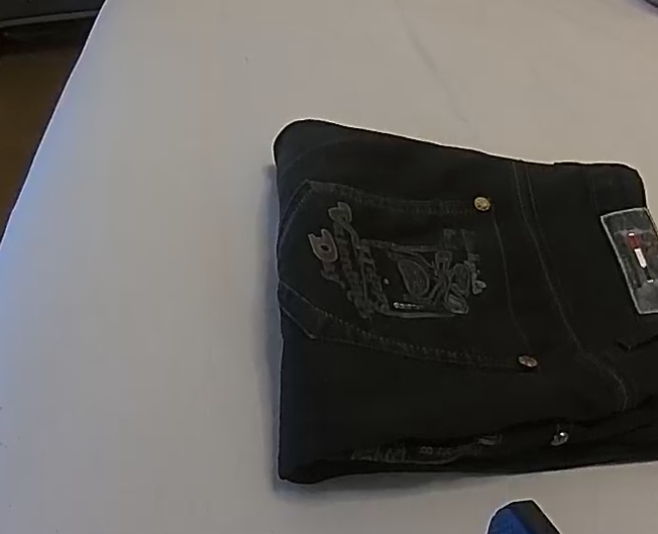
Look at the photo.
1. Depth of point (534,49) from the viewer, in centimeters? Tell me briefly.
Along the camera's viewing axis, point (534,49) is 72.5 centimeters out.
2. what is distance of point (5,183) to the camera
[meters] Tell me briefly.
The distance from the camera to point (5,183) is 1.277 meters.
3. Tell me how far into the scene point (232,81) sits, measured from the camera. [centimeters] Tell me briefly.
The range from the camera to point (232,81) is 58.8 centimeters.
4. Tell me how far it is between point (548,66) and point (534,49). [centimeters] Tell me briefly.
Measured in 3D, the distance from point (548,66) to point (534,49) is 4.2 centimeters.
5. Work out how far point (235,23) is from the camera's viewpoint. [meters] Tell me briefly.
Relative to the camera, point (235,23) sits at a depth of 0.694 meters.
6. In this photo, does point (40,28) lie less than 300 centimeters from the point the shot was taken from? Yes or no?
Yes
